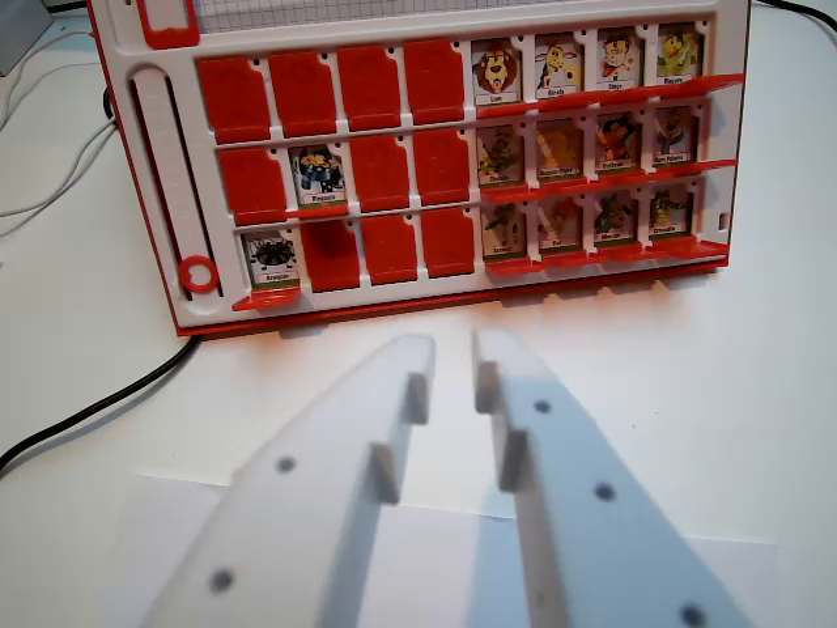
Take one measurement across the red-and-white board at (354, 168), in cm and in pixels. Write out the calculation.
Physical size: about 30.8 cm
Edge pixels: (131, 168), (736, 168)
Size in pixels = 736 - 131 = 605 px
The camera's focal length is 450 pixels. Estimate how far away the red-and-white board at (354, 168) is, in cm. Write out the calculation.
Depth = focal length * physical size / size in pixels = 450 * 30.8 / 605 = 22.9 cm
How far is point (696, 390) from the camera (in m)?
0.23
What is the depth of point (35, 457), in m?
0.23
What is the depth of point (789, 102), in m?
0.33
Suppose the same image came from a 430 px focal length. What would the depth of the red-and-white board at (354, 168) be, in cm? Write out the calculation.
Depth = focal length * physical size / size in pixels = 430 * 30.8 / 605 = 21.9 cm
